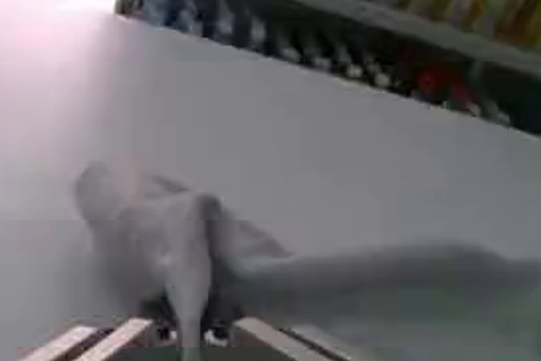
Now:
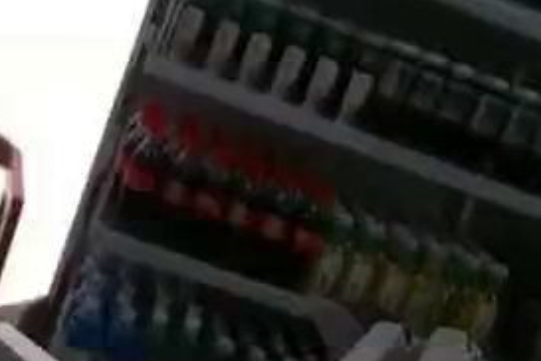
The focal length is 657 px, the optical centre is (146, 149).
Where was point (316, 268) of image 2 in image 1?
out of view
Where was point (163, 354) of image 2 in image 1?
hidden
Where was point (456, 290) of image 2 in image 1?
out of view
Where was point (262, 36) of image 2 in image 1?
out of view
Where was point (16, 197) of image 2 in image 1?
out of view
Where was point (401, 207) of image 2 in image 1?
out of view
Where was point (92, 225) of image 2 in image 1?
out of view
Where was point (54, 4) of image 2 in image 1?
out of view
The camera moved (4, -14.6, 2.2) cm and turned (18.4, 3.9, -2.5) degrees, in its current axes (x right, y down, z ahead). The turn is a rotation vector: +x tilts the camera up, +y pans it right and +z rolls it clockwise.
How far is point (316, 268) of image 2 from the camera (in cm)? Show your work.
In image 1: out of view, so can't triangulate
Estimated depth ≈ 134.7 cm
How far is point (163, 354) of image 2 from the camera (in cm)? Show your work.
In image 1: hidden, so can't triangulate
Estimated depth ≈ 133.8 cm
